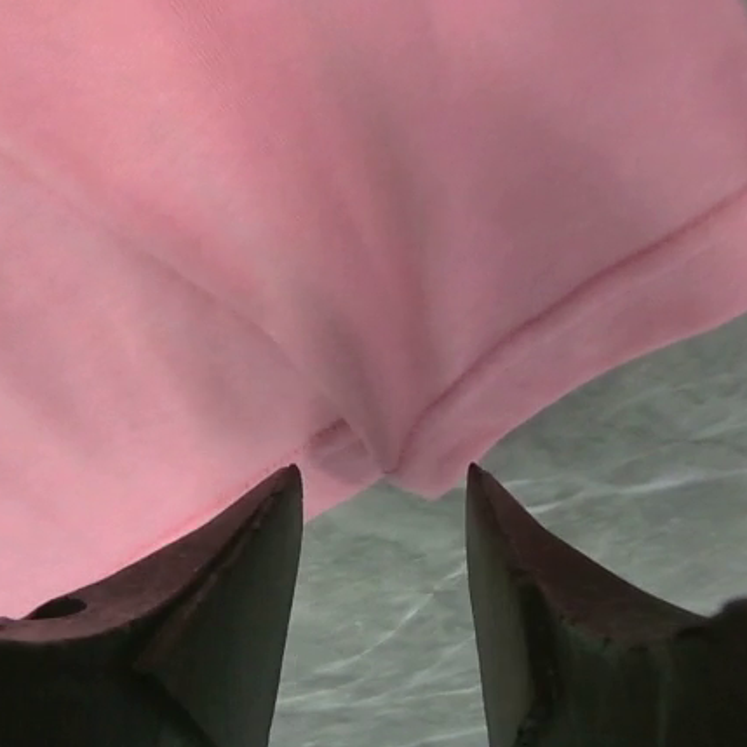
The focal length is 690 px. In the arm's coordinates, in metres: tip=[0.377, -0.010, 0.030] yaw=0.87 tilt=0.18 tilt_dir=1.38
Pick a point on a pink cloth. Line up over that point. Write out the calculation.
Pink cloth: pixel (176, 242)
Spot straight below the gripper: (373, 438)
Error right in the picture: about -0.032 m
Error up in the picture: about 0.055 m
Picture right, in the arm's axes = (cos(yaw), sin(yaw)) = (cos(0.87), sin(0.87)) = (0.645, 0.764)
Picture up, in the arm's axes = (-sin(yaw), cos(yaw)) = (-0.764, 0.645)
Move = error right * picture right + error up * picture up = -0.032 * (0.645, 0.764) + 0.055 * (-0.764, 0.645) = (-0.063, 0.011) m
Goal = tip + move = (0.377, -0.010) + (-0.063, 0.011) = (0.314, 0.001) m
Distance to move = sqrt((-0.063)^2 + 0.011^2) = 0.064 m
Already lined up (within 0.02 m)? 0.064 >= 0.02, so no
